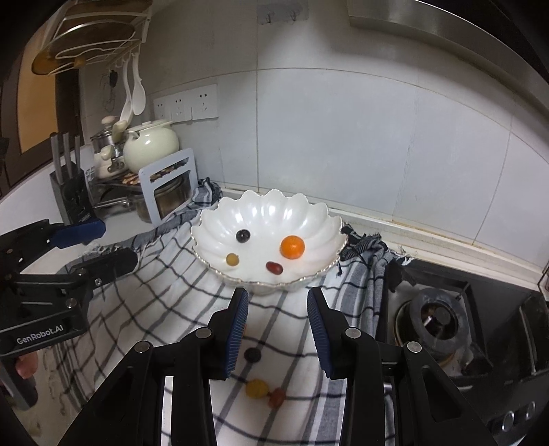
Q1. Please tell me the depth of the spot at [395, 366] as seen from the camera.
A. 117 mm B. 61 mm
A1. B.

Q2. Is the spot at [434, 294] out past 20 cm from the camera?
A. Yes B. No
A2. A.

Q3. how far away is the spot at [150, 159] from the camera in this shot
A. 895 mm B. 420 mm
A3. B.

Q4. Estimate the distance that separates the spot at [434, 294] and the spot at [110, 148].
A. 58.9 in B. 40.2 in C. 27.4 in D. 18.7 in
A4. C.

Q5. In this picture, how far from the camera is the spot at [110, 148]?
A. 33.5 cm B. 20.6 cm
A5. A.

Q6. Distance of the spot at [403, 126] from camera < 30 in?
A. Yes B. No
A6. A.

